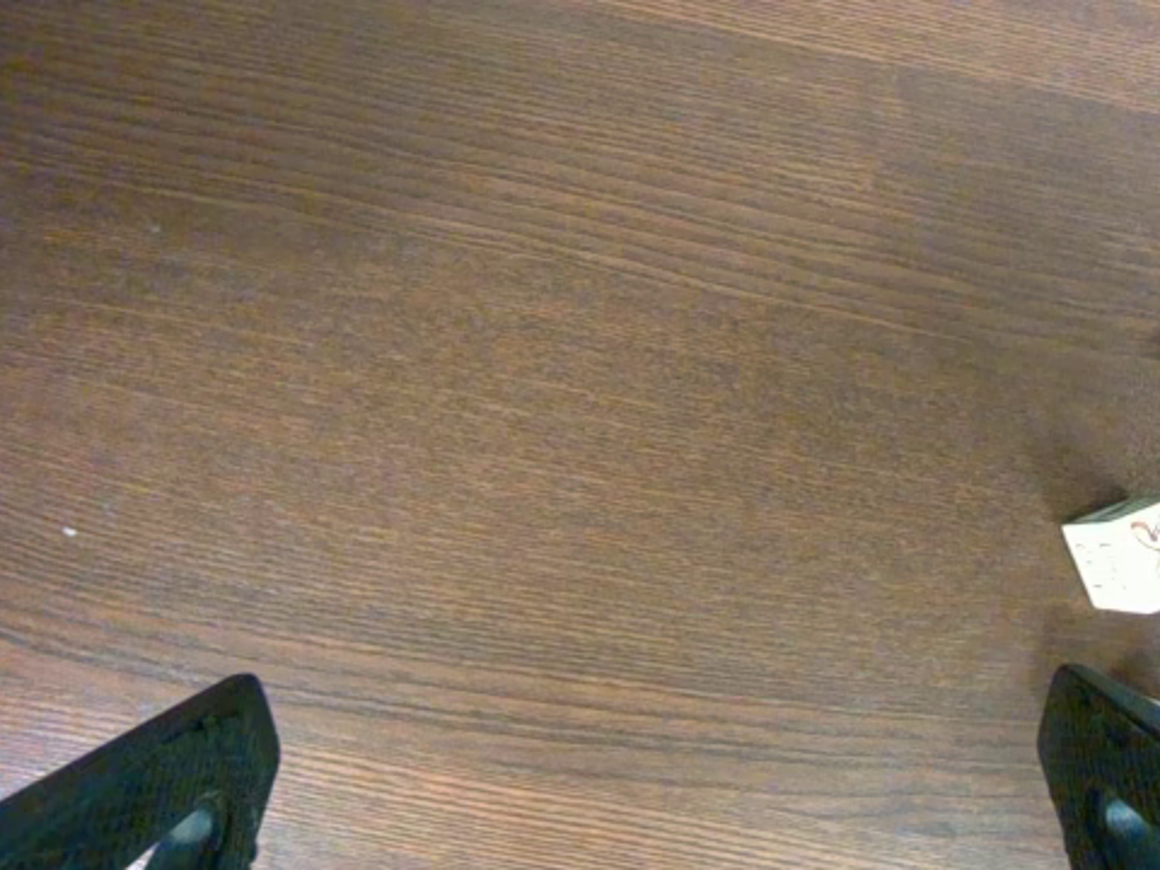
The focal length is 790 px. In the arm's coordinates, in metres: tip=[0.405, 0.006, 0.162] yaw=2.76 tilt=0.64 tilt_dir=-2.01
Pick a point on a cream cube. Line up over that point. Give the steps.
Cream cube: at (1141, 544)
Going straight down, the gripper lands at: (640, 632)
Error right in the image: about 0.156 m
Error up in the image: about 0.029 m
Image right, in the arm's axes = (cos(yaw), sin(yaw)) = (cos(2.76), sin(2.76)) = (-0.928, 0.372)
Image up, in the arm's axes = (-sin(yaw), cos(yaw)) = (-0.372, -0.928)
Move = error right * image right + error up * image up = 0.156 * (-0.928, 0.372) + 0.029 * (-0.372, -0.928) = (-0.156, 0.031) m
Target = tip + move = (0.405, 0.006) + (-0.156, 0.031) = (0.249, 0.037) m
Length of the move = sqrt((-0.156)^2 + 0.031^2) = 0.159 m
Lined up already (within 0.02 m)? 0.159 >= 0.02, so no
